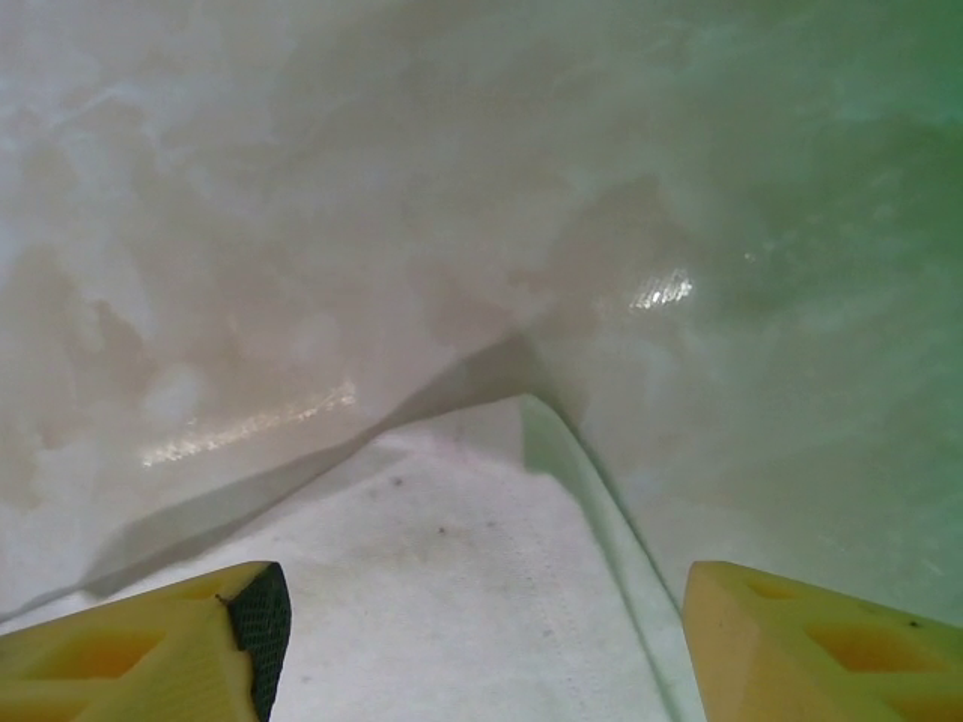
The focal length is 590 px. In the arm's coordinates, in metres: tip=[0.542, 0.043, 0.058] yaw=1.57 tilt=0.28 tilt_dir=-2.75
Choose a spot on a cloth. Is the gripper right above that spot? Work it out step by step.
Cloth: pixel (470, 585)
Spot straight below the gripper: (504, 486)
Error right in the picture: about -0.008 m
Error up in the picture: about -0.026 m
Picture right, in the arm's axes = (cos(yaw), sin(yaw)) = (cos(1.57), sin(1.57)) = (0.001, 1.000)
Picture up, in the arm's axes = (-sin(yaw), cos(yaw)) = (-1.000, 0.001)
Move = error right * picture right + error up * picture up = -0.008 * (0.001, 1.000) + (-0.026) * (-1.000, 0.001) = (0.026, -0.008) m
Target = tip + move = (0.542, 0.043) + (0.026, -0.008) = (0.568, 0.035) m
Distance to move = sqrt(0.026^2 + (-0.008)^2) = 0.027 m
Lined up (within 0.02 m)? 0.027 >= 0.02, so no
